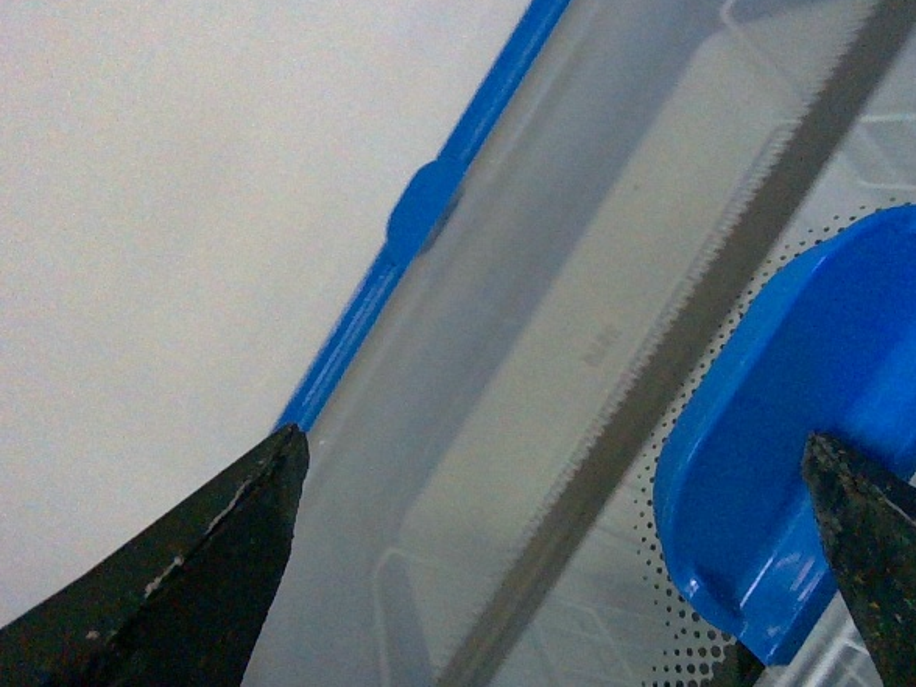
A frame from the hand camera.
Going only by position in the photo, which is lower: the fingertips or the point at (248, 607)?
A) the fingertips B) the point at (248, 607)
B) the point at (248, 607)
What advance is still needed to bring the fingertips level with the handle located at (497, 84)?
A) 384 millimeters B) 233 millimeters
A) 384 millimeters
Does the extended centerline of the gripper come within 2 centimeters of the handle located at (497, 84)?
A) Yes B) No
A) Yes
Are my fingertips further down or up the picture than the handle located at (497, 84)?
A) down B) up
A) down
